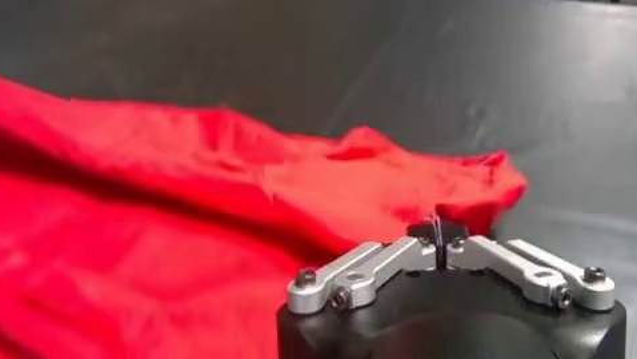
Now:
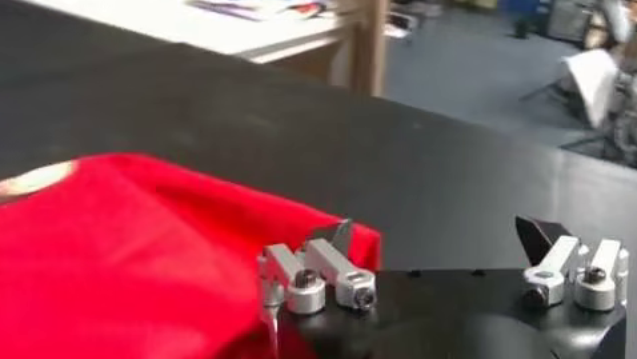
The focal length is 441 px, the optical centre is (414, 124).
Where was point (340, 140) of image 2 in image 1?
[236, 16]
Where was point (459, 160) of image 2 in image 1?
[331, 12]
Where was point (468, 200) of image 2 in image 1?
[327, 40]
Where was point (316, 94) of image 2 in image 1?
out of view
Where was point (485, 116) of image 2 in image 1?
out of view
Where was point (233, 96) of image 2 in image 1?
out of view
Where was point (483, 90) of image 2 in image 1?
out of view
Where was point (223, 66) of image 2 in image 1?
out of view
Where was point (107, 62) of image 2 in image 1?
out of view
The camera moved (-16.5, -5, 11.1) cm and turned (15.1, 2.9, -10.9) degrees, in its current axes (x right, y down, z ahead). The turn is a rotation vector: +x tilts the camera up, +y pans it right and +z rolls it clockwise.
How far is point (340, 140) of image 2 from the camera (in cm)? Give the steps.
Match in image 1: (236, 16)
Lens distortion: small
Corrected for the turn = (236, 16) rotated by (-15.1, -2.9, 10.9) degrees = (229, 100)
Shift in x = 229 - 340 = -111 px
Pixels from centre = 229 - 414 = -185 px
Depth = (focal length · move right - pixels from centre · move ahead) / shift = (441 · (-16.5) - (-185) · 11.1) / (-111) = (-7276.5 - (-2053.5)) / (-111) = -5223 / (-111) = 47.1 cm
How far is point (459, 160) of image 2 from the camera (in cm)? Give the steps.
Match in image 1: (331, 12)
Lens distortion: small
Corrected for the turn = (331, 12) rotated by (-15.1, -2.9, 10.9) degrees = (322, 114)
Shift in x = 322 - 459 = -137 px
Pixels from centre = 322 - 414 = -92 px
Depth = (focal length · move right - pixels from centre · move ahead) / shift = (441 · (-16.5) - (-92) · 11.1) / (-137) = (-7276.5 - (-1021.2)) / (-137) = -6255.3 / (-137) = 45.7 cm
